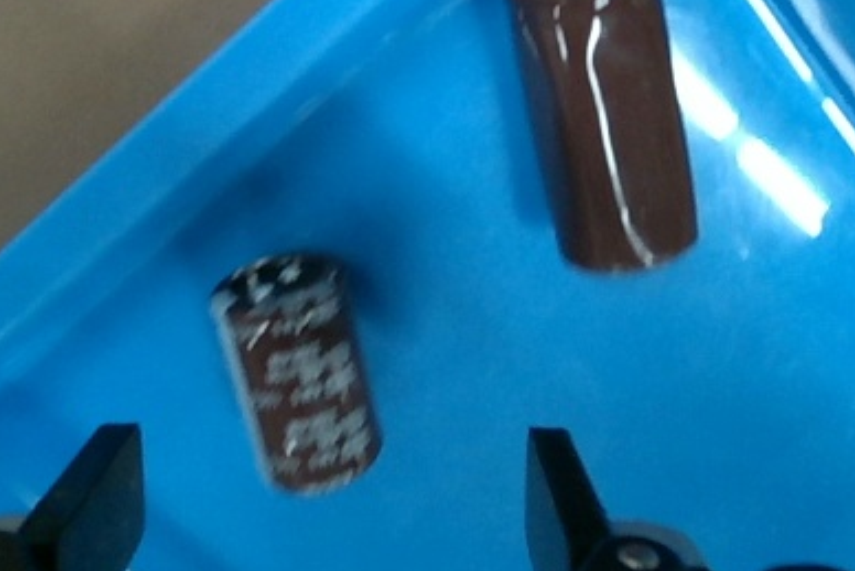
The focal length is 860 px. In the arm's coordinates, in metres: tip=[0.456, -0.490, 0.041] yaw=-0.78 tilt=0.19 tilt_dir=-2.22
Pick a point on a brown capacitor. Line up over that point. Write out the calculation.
Brown capacitor: pixel (591, 29)
Spot straight below the gripper: (335, 432)
Error right in the picture ≈ 0.051 m
Error up in the picture ≈ 0.085 m
Picture right, in the arm's axes = (cos(yaw), sin(yaw)) = (cos(-0.78), sin(-0.78)) = (0.711, -0.703)
Picture up, in the arm's axes = (-sin(yaw), cos(yaw)) = (0.703, 0.711)
Move = error right × picture right + error up × picture up = 0.051 × (0.711, -0.703) + 0.085 × (0.703, 0.711) = (0.096, 0.025) m
New position = tip + move = (0.456, -0.490) + (0.096, 0.025) = (0.552, -0.465) m
Length of the move = √(0.096² + 0.025²) = 0.099 m
Already lined up (within 0.02 m)? 0.099 ≥ 0.02, so no
